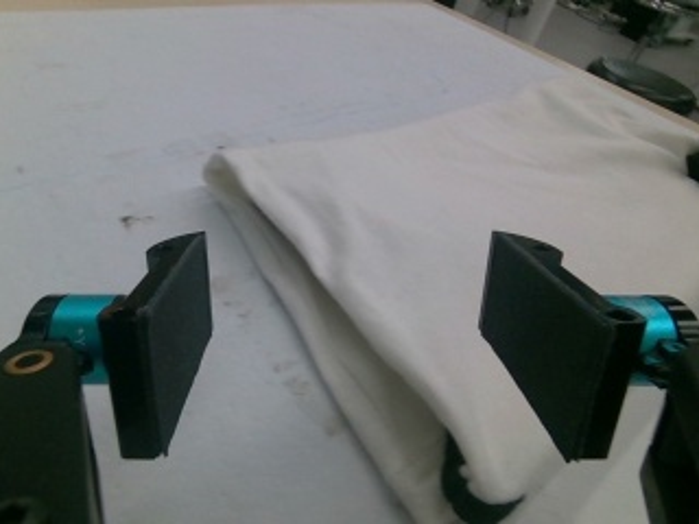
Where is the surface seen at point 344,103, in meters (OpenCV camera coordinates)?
(-0.005, -0.108, 0.326)

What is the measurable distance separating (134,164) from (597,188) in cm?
28.1

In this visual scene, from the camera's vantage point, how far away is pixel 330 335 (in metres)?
0.174

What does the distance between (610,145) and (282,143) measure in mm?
269

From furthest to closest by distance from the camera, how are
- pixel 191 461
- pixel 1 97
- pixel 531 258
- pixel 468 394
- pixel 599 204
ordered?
1. pixel 599 204
2. pixel 1 97
3. pixel 468 394
4. pixel 191 461
5. pixel 531 258

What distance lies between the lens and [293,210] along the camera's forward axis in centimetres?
20.6

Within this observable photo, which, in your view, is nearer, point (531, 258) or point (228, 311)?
point (531, 258)

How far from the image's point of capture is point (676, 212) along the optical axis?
1.056ft

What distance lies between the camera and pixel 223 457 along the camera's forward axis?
132 mm

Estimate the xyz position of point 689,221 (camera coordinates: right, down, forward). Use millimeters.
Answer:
(212, -25, 317)

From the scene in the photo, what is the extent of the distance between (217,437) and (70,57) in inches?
10.59

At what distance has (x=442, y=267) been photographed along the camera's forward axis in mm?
218

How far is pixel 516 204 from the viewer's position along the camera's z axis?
0.279 metres

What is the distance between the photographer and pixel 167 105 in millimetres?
267

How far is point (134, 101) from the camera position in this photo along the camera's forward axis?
262mm

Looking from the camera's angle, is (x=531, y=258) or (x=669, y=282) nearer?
(x=531, y=258)

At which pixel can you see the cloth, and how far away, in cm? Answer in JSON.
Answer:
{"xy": [455, 219], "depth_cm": 25.1}

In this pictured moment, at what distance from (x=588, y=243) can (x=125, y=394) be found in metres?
0.255
